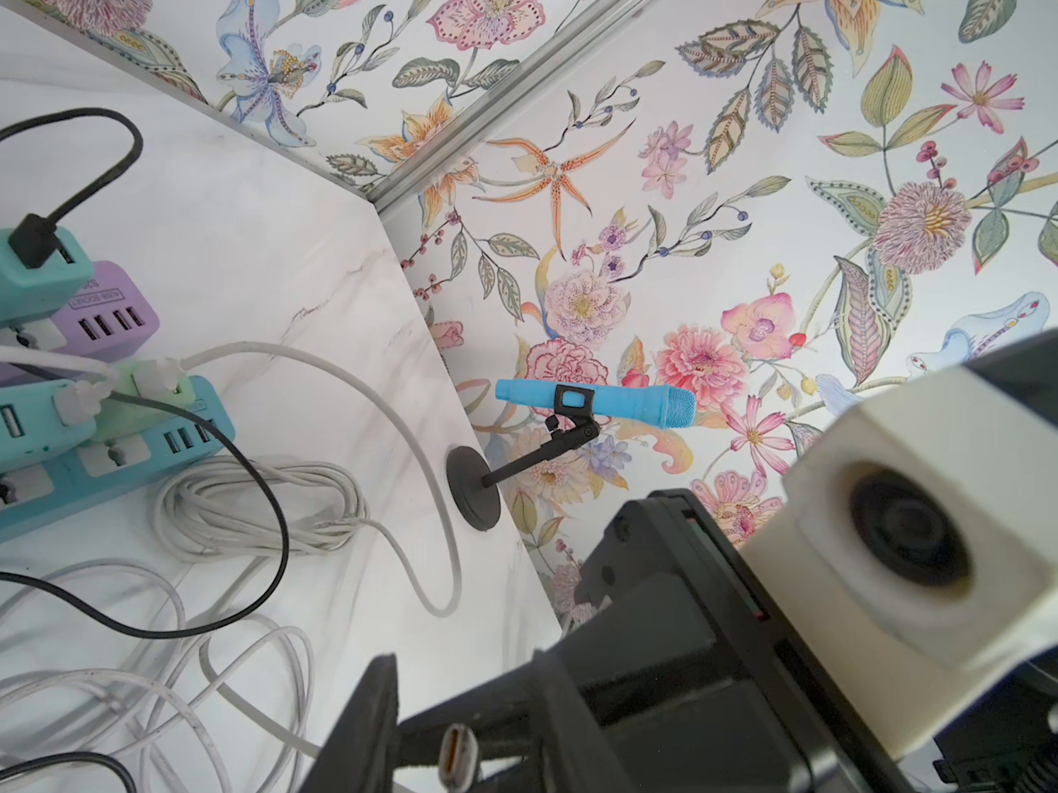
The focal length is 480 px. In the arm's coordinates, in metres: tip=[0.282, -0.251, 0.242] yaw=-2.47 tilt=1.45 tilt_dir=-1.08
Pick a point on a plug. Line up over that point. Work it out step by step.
Plug: at (459, 758)
Where the gripper would land: (467, 681)
Gap right in the image ≈ 0.008 m
Gap up in the image ≈ -0.009 m
Image right, in the arm's axes = (cos(yaw), sin(yaw)) = (cos(-2.47), sin(-2.47)) = (-0.783, -0.622)
Image up, in the arm's axes = (-sin(yaw), cos(yaw)) = (0.622, -0.783)
Move = gap right × image right + gap up × image up = 0.008 × (-0.783, -0.622) + (-0.009) × (0.622, -0.783) = (-0.012, 0.002) m
Goal = tip + move = (0.282, -0.251) + (-0.012, 0.002) = (0.270, -0.249) m
Length of the move = √((-0.012)² + 0.002²) = 0.012 m
Lined up before the move (within 0.02 m)? 0.012 < 0.02, so yes
